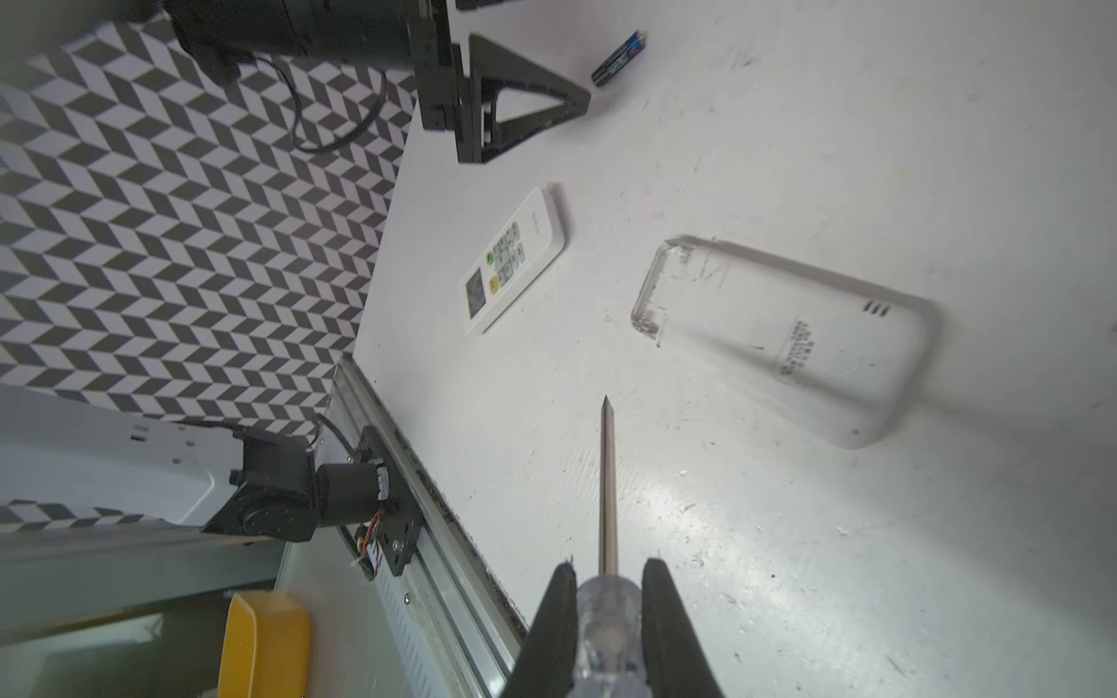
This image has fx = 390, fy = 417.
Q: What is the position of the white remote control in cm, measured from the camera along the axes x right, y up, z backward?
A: (-5.2, 9.0, -29.5)
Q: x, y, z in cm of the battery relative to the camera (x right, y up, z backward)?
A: (2.4, 20.4, -26.0)
